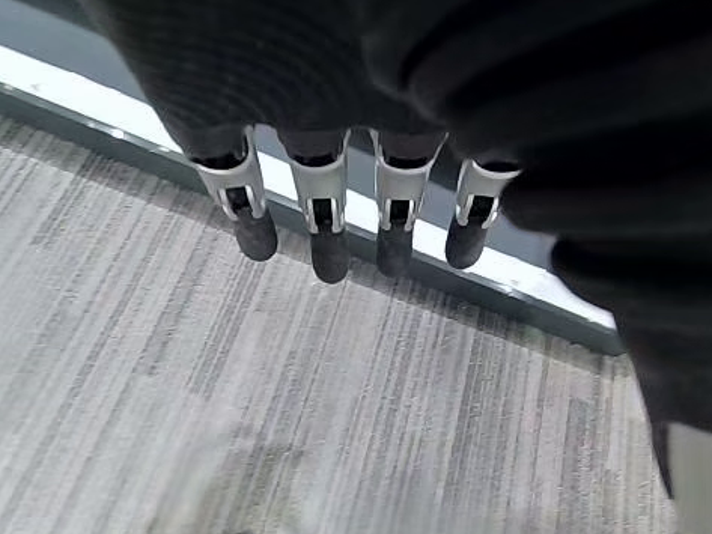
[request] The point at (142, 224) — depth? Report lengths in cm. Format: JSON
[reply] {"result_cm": 59.6}
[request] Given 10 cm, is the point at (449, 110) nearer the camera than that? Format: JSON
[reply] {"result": true}
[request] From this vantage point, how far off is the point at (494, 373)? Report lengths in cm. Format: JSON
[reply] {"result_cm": 61.6}
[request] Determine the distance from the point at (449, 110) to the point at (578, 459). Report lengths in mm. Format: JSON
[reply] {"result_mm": 649}
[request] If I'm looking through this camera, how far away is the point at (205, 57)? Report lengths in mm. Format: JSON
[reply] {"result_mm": 76}
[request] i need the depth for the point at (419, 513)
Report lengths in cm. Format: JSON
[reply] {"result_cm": 52.0}
